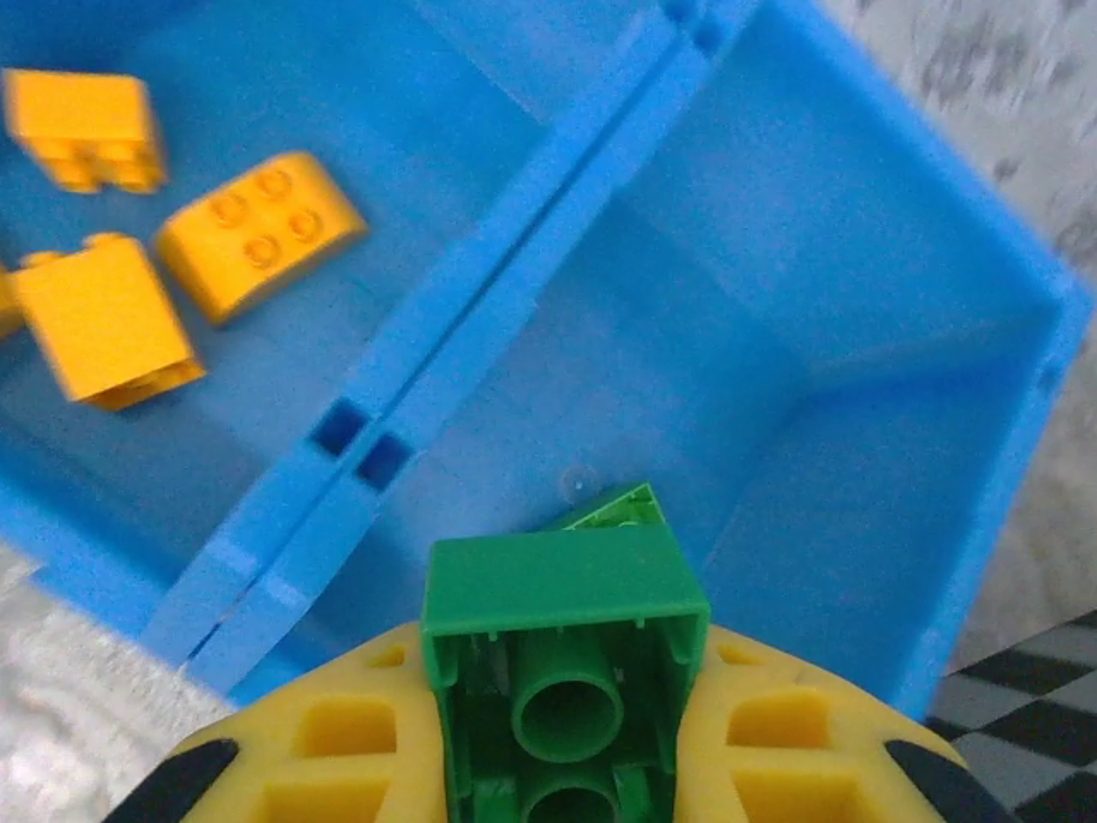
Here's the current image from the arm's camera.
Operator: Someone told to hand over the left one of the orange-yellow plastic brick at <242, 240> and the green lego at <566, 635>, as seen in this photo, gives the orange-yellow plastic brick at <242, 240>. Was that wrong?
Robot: no
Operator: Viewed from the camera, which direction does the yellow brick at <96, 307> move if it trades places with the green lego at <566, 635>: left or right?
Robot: right
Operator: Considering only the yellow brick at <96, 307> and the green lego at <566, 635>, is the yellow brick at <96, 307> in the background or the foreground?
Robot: the background
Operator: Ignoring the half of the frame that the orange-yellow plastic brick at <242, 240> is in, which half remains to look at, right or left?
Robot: right
